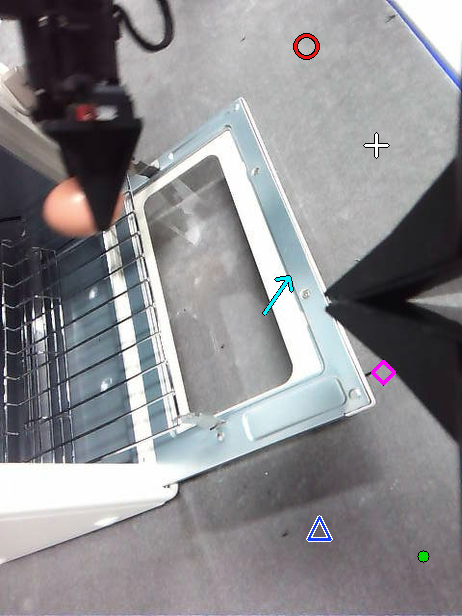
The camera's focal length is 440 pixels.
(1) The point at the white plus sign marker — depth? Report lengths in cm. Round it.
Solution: 36
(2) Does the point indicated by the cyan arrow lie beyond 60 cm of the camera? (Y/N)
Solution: N
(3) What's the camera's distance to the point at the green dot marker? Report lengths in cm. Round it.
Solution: 26
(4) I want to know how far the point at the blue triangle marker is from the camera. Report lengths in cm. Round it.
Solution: 29
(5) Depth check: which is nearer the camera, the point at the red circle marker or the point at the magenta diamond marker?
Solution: point at the magenta diamond marker
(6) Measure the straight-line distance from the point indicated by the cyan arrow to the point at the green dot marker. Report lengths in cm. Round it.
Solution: 19
